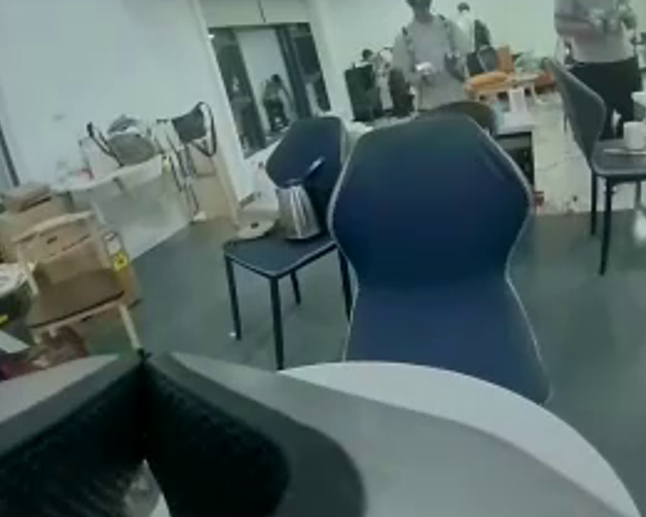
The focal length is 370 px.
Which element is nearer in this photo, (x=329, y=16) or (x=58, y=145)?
(x=58, y=145)

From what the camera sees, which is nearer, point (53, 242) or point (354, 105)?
point (53, 242)

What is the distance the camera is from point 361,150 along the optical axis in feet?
3.247

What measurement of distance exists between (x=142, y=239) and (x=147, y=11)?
2306 mm

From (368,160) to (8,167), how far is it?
2.821 meters

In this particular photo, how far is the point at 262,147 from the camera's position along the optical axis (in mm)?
5593

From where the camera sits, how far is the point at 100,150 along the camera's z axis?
2.079 m

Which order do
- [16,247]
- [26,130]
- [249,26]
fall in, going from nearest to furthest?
1. [16,247]
2. [26,130]
3. [249,26]

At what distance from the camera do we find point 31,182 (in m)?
2.111

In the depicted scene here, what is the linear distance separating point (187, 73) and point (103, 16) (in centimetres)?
119.0

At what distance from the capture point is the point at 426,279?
1.074 meters

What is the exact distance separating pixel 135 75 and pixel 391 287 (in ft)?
10.026

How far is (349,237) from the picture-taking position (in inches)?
40.43

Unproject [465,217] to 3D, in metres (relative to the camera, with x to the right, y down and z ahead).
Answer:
(0.350, -0.088, 0.990)

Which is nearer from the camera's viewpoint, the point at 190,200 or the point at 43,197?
the point at 43,197

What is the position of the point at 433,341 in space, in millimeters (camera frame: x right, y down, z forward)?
(256, 190, 950)

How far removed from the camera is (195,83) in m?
3.621

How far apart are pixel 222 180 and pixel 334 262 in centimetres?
150.7

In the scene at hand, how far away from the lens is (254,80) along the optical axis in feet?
17.332

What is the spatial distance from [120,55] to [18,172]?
1.453 meters

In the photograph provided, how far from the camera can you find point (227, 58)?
4.619m

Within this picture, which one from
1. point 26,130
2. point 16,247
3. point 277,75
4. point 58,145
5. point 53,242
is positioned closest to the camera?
point 16,247

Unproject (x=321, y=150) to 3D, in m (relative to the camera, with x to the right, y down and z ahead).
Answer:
(0.010, -0.404, 1.456)
